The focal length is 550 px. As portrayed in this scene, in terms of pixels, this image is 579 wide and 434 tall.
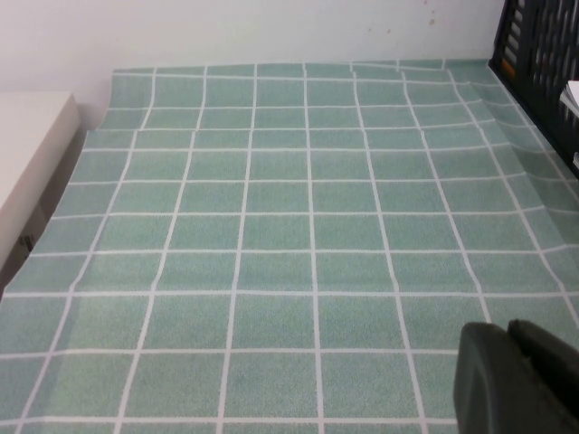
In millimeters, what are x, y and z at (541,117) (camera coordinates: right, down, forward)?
(218, -91, 484)

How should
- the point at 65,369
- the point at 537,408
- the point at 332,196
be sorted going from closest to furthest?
the point at 537,408, the point at 65,369, the point at 332,196

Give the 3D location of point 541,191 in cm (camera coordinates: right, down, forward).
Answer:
(18.5, -2.3, 41.0)

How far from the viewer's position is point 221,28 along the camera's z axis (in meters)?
0.54

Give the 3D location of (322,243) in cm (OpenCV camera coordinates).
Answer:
(2.1, 1.4, 37.1)

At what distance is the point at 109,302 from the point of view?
0.34m

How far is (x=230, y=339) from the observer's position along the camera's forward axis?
1.021 ft

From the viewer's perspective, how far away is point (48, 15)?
1.711ft

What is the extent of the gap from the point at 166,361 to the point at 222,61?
358mm

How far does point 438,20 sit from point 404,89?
0.08m

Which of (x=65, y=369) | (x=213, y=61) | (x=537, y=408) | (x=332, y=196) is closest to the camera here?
(x=537, y=408)

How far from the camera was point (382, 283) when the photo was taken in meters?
0.34

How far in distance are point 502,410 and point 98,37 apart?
0.55 metres

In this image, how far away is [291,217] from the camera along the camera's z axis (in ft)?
1.29

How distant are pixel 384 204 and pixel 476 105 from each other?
179 mm

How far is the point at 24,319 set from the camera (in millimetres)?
327

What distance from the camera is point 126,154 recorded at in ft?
1.52

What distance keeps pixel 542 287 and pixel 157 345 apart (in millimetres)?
230

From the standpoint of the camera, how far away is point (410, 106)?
51.5 centimetres

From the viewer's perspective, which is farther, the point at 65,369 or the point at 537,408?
the point at 65,369

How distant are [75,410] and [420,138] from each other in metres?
0.34

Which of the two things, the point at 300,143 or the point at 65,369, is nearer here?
the point at 65,369

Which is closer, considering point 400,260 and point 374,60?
point 400,260
